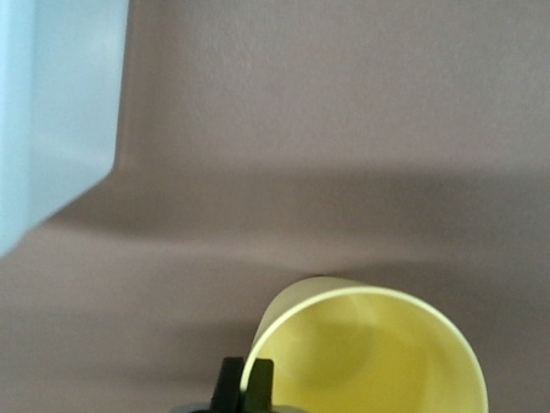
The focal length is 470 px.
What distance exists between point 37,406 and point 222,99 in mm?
175

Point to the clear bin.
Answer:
(55, 88)

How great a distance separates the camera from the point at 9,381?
226 millimetres

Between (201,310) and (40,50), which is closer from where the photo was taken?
(40,50)

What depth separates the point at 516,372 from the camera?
8.73 inches

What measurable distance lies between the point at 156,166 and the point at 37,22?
3.78 inches

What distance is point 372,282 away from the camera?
0.215m

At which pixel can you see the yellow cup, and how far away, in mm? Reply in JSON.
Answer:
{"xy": [382, 378], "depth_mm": 203}

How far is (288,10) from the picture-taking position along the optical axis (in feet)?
0.636

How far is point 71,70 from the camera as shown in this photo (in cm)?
14.1

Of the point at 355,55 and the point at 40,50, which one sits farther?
the point at 355,55

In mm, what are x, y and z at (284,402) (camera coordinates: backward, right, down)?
(-209, 4, 88)

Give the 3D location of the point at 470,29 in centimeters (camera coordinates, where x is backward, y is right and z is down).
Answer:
(-19.4, 8.0, -7.2)

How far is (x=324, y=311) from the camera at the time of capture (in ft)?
0.699

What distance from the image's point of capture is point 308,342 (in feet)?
0.707

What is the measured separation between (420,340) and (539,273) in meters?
0.072

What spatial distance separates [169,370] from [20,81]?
158 millimetres

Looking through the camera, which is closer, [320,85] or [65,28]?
[65,28]

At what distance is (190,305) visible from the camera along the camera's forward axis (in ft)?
0.714
